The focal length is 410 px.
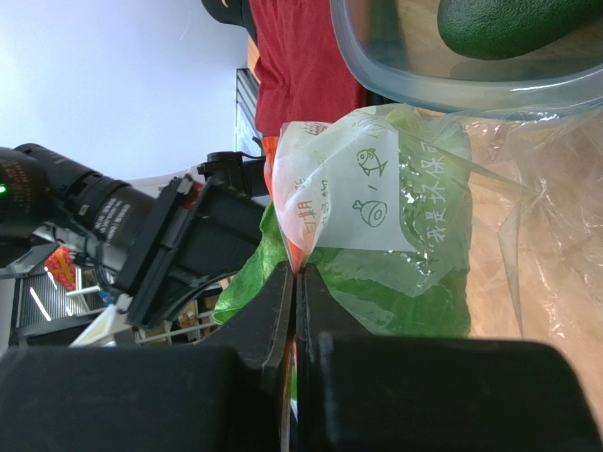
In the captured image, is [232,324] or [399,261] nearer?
[232,324]

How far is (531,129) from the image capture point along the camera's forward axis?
0.822 feet

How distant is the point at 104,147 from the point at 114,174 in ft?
0.265

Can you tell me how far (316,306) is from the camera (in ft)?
0.328

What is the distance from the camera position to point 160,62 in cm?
80.4

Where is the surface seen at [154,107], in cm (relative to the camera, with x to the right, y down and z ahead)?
(-32.0, -25.9, 87.3)

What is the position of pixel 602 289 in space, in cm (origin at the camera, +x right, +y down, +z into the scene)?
(17.1, 3.6, 23.1)

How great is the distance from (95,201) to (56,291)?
225.50 inches

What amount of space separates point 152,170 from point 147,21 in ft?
1.192

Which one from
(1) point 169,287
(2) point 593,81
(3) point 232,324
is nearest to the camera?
(3) point 232,324

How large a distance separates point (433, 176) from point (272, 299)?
81mm

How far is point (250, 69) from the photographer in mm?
794

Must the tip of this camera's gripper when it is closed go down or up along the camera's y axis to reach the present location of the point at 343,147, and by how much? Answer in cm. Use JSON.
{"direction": "up", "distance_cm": 4.5}

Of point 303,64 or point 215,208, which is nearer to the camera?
point 215,208

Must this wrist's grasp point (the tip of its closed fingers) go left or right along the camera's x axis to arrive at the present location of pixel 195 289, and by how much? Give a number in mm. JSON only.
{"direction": "left", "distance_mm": 64}

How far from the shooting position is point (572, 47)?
0.221 m

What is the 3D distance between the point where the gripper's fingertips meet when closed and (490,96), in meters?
0.122

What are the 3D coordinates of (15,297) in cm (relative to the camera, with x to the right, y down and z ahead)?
(-357.8, 90.0, 495.2)

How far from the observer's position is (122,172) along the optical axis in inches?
38.27

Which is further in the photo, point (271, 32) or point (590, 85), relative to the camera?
point (271, 32)

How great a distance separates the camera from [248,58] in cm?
80.4

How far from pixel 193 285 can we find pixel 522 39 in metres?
0.223

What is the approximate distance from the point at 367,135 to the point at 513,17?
0.111m

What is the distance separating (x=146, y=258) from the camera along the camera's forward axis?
243 millimetres

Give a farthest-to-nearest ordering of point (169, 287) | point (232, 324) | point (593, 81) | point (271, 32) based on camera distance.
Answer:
1. point (271, 32)
2. point (169, 287)
3. point (593, 81)
4. point (232, 324)

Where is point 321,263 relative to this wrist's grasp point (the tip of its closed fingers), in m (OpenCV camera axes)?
(0.011, -0.003, -0.008)

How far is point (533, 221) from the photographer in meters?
0.263
